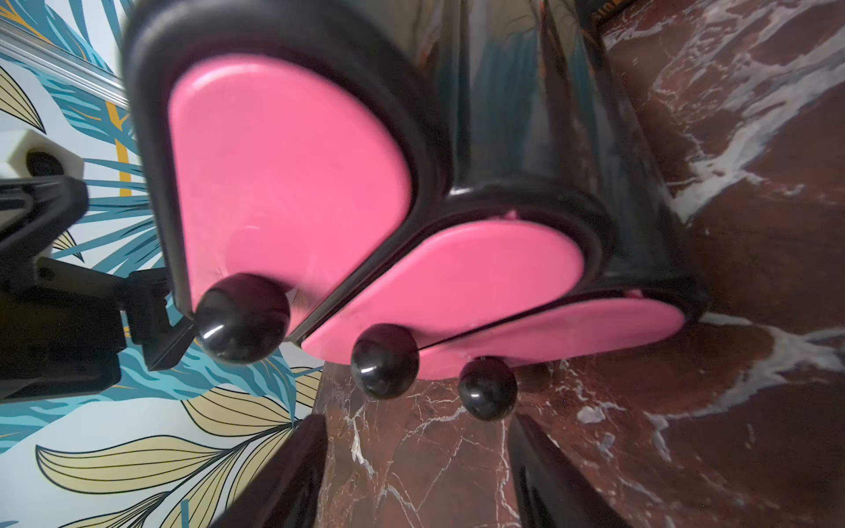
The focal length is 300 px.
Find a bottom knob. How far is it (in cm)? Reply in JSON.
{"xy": [487, 389], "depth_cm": 14.7}
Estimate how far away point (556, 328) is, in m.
0.116
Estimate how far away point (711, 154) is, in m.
0.133
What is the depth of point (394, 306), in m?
0.107
